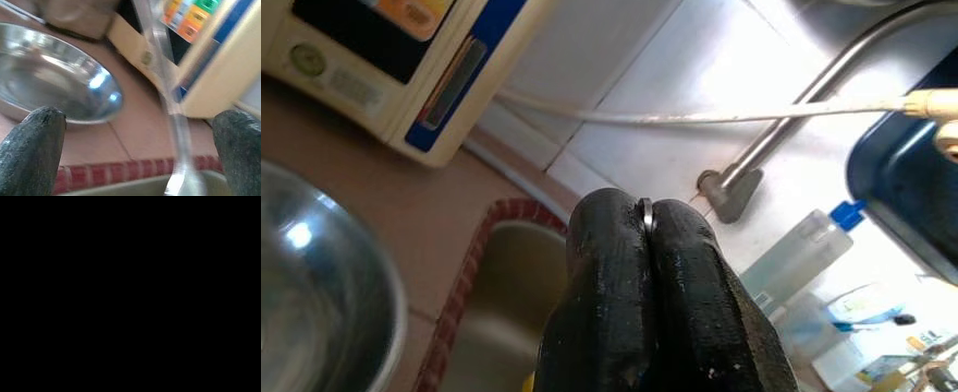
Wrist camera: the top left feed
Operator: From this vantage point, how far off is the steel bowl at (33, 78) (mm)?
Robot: That's 275 mm.
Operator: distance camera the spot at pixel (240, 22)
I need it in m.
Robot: Estimated at 0.289 m.
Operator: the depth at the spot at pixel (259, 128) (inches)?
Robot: About 3.2 in.
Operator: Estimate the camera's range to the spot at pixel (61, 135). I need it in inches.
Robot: 3.7 in.
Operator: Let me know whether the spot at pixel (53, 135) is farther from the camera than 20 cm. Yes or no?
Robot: No
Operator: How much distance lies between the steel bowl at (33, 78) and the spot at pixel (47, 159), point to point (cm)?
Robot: Roughly 21.7 cm in a straight line.
